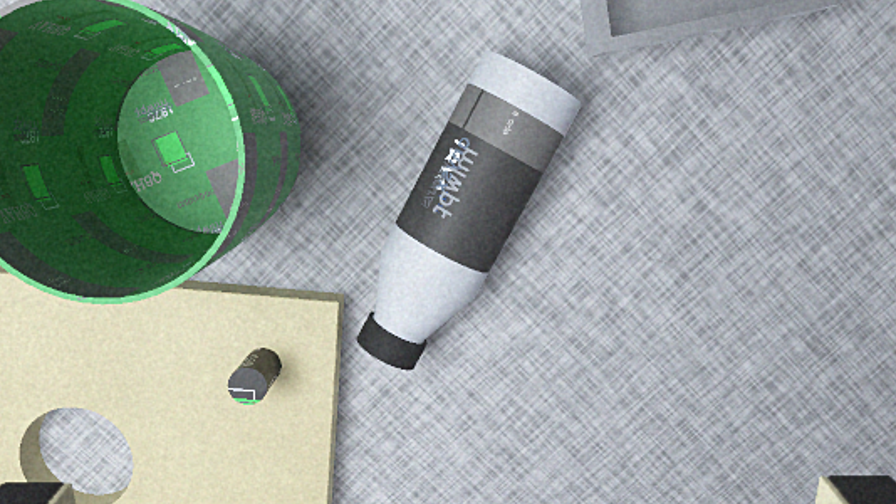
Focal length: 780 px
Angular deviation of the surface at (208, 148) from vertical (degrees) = 90
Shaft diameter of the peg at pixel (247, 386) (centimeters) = 1.7
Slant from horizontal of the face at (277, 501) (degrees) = 0
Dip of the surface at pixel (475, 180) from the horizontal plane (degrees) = 6
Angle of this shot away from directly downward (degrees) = 9
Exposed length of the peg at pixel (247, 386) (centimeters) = 3.1
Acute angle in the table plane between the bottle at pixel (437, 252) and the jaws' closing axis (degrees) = 61
